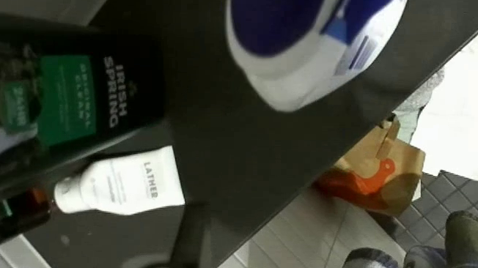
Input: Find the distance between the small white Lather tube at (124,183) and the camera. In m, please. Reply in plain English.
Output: Measured from the camera, the small white Lather tube at (124,183) is 0.428 meters away.
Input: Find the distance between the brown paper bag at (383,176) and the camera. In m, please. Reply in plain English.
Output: Measured from the camera, the brown paper bag at (383,176) is 1.054 meters away.
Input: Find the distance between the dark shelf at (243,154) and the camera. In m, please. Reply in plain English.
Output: Measured from the camera, the dark shelf at (243,154) is 0.406 meters away.
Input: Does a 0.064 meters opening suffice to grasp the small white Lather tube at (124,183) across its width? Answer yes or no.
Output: yes
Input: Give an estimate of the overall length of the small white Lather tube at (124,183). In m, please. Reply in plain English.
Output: The longest visible dimension of the small white Lather tube at (124,183) is 0.100 meters.
